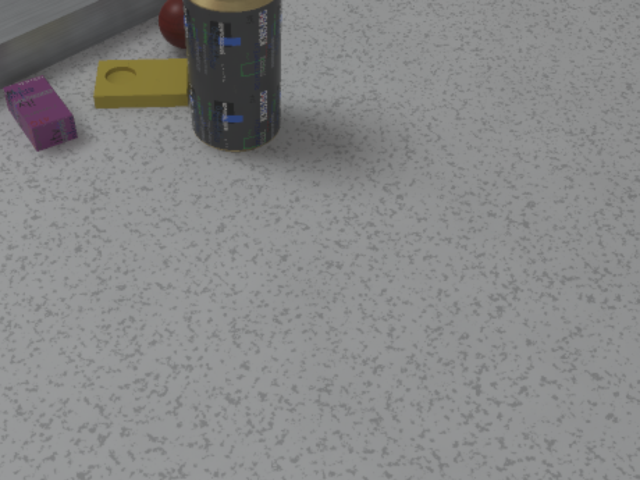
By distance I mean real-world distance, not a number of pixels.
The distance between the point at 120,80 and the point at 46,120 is 8.4 cm.
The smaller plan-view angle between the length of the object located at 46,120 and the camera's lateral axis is 57°.
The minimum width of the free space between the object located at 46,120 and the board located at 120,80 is 2.6 cm.
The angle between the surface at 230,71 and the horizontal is 90°.
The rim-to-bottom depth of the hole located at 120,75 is 0.4 cm.
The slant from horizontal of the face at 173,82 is 0°.
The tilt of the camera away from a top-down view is 46°.
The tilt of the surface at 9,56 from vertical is 0°.
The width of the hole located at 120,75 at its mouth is 2.4 cm.
